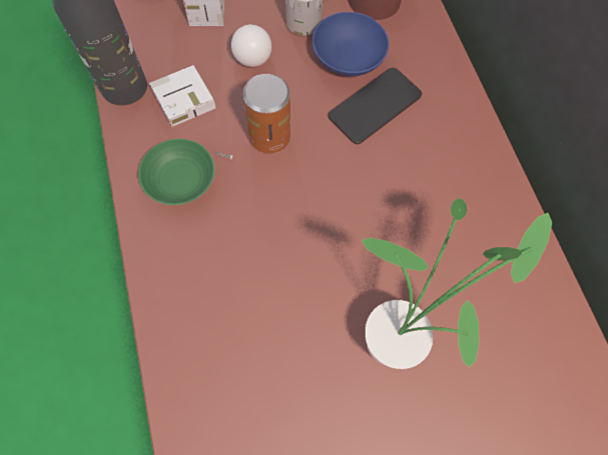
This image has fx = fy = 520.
1. Estimate how far from the lens the spot at <195, 106> is. (Unit: centimetres) A rough figure will do.
83
2. Say how far the bowl at <350, 43> is from the spot at <370, 100>. (Unit: centimetres) A rough figure will do.
13
3. Checking: how far is the bowl at <350, 43> from my camera right now? (Unit: centimetres) A rough figure will do.
91
4. Could you estimate how far the ball at <251, 45> is from the camera? (Unit: centimetres) A rough figure will do.
83
